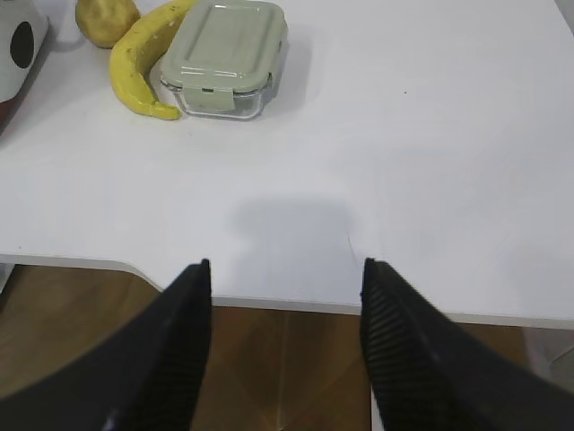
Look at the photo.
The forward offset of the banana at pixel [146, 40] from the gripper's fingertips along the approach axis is 399 millimetres.
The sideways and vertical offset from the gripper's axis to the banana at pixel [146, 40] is 138 millimetres left and 32 millimetres up.
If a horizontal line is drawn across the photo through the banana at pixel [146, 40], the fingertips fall below it.
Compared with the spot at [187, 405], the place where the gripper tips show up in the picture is higher.
